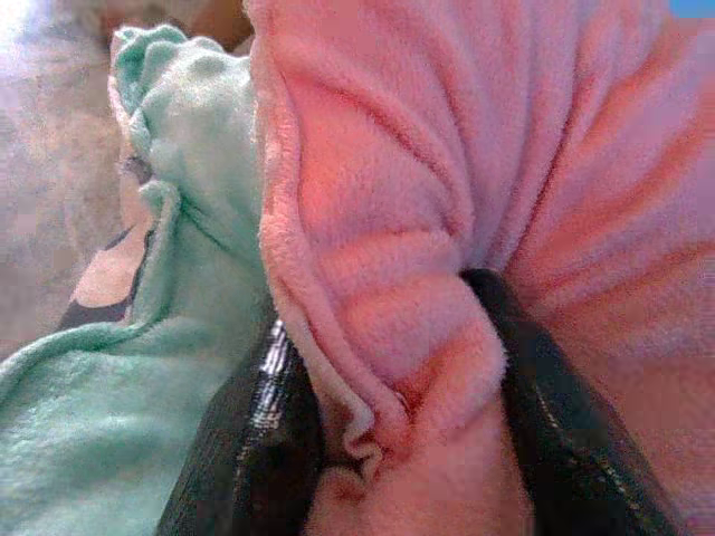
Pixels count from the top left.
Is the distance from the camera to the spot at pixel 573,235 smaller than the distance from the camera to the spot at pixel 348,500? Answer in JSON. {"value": false}
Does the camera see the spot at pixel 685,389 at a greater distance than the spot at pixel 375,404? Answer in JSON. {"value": true}
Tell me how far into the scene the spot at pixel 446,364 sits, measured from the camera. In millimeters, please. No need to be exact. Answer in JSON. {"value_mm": 64}
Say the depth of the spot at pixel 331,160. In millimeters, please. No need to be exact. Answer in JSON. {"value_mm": 68}
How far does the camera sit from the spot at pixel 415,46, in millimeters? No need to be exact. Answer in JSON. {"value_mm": 77}
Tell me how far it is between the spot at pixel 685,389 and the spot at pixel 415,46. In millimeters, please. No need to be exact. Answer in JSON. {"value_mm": 79}
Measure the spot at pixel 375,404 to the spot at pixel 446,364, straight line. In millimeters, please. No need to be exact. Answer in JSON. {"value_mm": 11}
